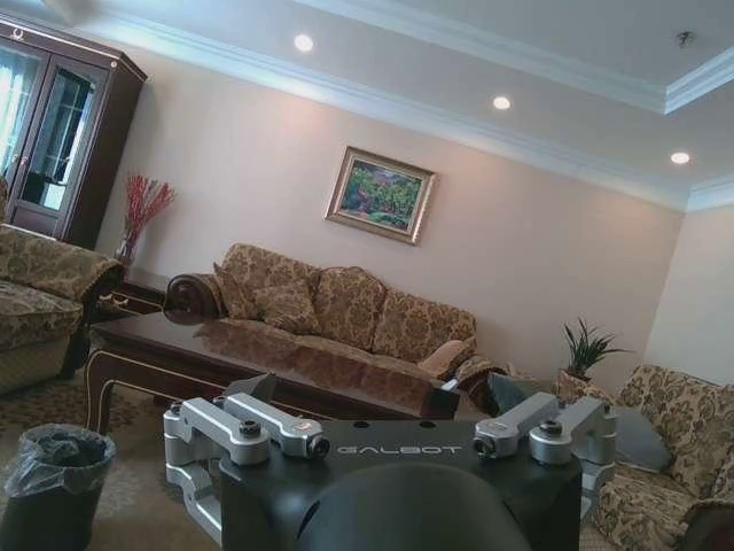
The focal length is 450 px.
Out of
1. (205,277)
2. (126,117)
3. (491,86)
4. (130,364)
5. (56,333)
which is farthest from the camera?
(126,117)

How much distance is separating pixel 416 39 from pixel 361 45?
1.514 feet

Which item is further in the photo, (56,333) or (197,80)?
(197,80)

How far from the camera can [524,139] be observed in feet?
12.54

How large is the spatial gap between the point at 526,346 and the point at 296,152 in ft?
8.45

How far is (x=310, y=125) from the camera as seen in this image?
380.6 centimetres

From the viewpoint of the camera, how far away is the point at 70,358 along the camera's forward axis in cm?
231.1

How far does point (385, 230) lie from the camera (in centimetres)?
382.0

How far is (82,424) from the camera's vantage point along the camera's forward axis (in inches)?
76.19

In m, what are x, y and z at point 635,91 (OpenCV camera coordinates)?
(1.754, -1.207, 2.855)

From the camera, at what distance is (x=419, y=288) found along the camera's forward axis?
3834mm

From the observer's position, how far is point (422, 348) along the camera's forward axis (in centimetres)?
345.2

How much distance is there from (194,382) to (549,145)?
3436mm

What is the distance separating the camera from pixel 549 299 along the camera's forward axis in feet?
12.67

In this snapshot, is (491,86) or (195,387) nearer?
(195,387)

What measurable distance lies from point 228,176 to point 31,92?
1522mm

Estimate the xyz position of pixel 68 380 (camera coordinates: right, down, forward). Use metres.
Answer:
(-1.553, 0.535, 2.340)

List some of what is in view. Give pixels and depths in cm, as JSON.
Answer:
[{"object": "bin", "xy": [52, 475], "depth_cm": 113.4}]
